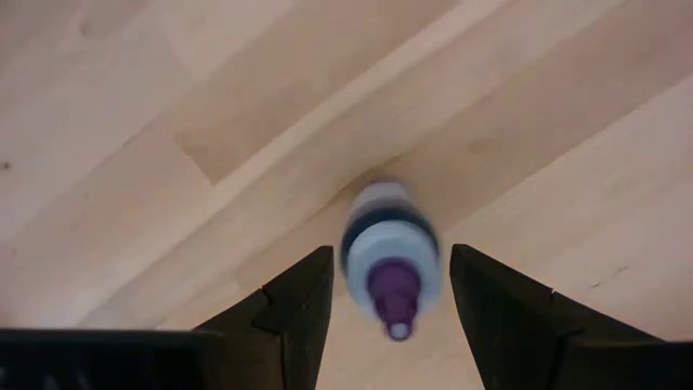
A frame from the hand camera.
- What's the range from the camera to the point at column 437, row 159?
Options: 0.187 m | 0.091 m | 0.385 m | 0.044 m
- 0.187 m
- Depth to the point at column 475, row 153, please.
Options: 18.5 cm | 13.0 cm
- 18.5 cm
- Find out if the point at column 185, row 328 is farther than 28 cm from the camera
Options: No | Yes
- No
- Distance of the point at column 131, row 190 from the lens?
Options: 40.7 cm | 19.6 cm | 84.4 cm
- 19.6 cm
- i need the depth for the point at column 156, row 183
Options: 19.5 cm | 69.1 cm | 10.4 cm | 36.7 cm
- 19.5 cm
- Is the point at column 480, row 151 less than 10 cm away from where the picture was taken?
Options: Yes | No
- No
